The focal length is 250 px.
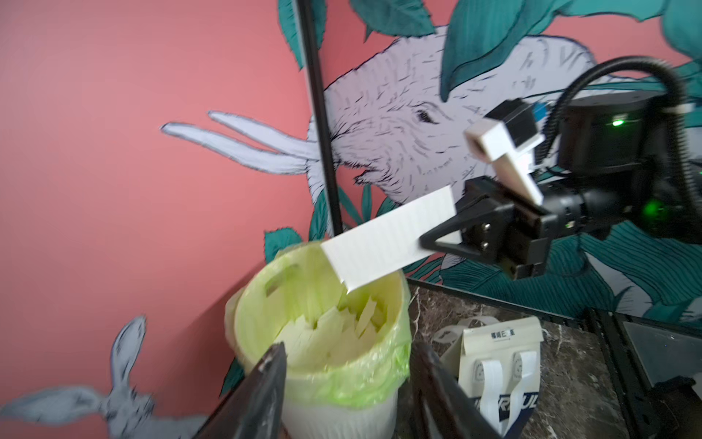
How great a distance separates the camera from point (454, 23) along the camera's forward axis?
52.3 centimetres

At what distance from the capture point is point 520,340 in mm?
324

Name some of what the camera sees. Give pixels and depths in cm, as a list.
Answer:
- held slip (391, 236): 25.6 cm

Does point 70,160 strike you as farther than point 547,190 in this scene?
Yes

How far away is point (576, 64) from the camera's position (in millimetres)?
459

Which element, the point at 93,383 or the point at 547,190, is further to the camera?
the point at 93,383

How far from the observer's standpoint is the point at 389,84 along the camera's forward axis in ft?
2.115

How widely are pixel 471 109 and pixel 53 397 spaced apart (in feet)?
2.877

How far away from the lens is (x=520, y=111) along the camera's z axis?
0.200 m

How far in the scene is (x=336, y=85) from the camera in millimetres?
724

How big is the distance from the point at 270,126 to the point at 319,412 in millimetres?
579

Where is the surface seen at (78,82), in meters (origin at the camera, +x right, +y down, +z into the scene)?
(-0.373, -0.172, 0.343)

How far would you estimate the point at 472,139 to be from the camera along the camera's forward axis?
229 millimetres

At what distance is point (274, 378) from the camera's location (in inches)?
3.34

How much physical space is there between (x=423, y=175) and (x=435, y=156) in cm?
6.1

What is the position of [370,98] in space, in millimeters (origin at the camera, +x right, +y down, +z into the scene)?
(72, -299, 689)

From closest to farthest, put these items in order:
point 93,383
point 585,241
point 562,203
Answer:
point 562,203 < point 93,383 < point 585,241

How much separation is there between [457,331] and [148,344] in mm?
532
